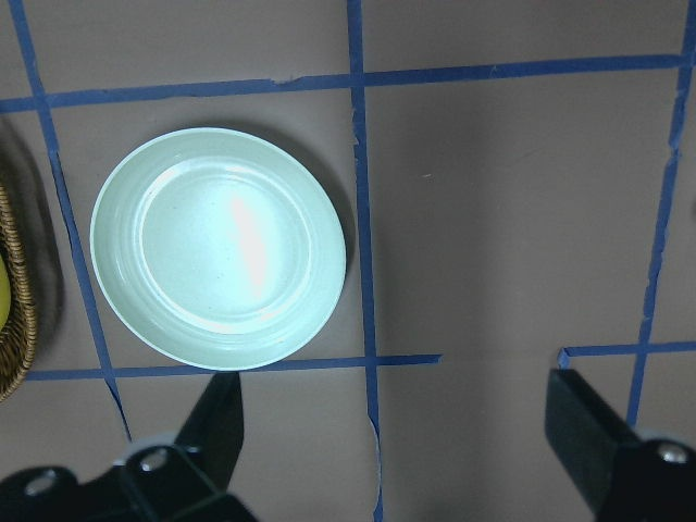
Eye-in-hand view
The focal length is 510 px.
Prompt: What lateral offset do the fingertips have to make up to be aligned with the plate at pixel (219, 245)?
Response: Left 13 cm.

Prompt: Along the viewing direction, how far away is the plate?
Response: 41 cm.

